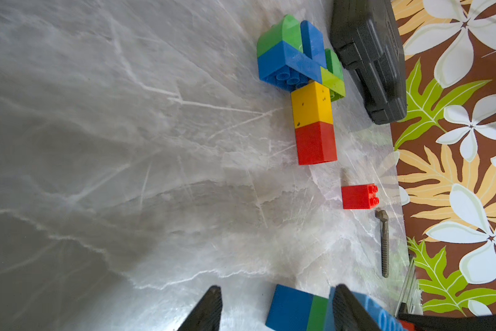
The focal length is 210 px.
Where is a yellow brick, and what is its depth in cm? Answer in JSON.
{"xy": [310, 99], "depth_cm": 21.6}
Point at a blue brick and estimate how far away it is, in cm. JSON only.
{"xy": [286, 68], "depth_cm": 19.0}
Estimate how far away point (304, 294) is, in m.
0.17
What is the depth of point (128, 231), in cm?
10.8
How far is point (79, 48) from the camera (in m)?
0.10
